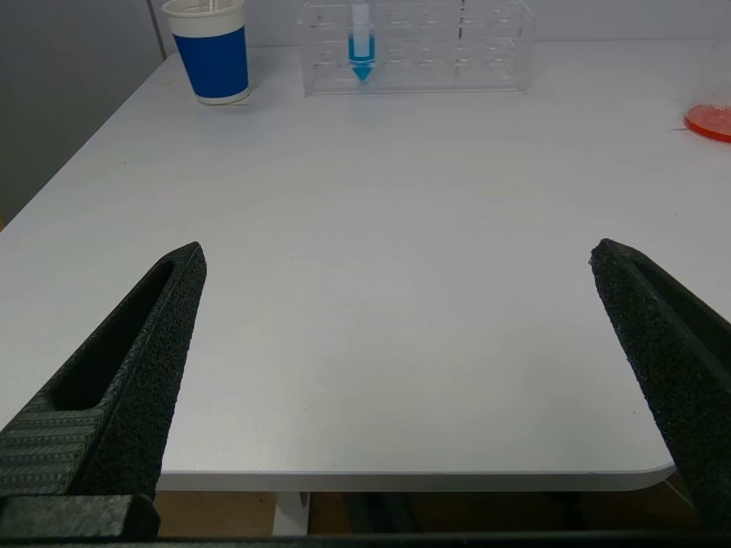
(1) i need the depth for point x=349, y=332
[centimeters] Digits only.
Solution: 27.4
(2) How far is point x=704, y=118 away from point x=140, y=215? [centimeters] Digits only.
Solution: 47.8
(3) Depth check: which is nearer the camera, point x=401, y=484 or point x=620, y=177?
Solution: point x=401, y=484
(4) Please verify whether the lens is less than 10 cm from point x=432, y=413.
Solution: no
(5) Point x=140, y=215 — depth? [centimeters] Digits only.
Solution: 36.7
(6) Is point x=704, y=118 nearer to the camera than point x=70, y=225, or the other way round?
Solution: point x=70, y=225
